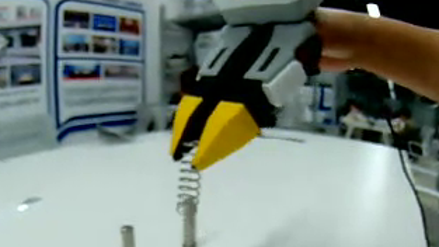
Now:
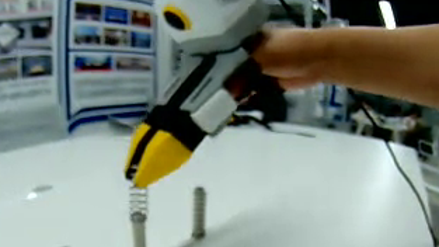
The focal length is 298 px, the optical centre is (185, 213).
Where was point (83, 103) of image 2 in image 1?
[72, 111]
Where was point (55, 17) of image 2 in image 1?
[44, 25]
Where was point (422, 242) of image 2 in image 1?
[418, 243]
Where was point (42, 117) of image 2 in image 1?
[32, 126]
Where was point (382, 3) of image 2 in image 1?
[370, 6]
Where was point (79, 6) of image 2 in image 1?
[67, 14]
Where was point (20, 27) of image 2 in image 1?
[9, 35]
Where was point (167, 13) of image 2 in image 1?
moved
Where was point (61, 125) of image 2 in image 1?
[50, 134]
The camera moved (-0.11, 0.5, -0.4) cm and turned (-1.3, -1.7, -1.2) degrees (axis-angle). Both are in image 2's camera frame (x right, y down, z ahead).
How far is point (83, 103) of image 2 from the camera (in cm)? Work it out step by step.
In image 1: (72, 111)
Lens distortion: too large to triangulate
Depth ≈ 221.7 cm
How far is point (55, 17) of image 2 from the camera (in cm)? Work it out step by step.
In image 1: (44, 25)
Lens distortion: too large to triangulate
Depth ≈ 175.6 cm
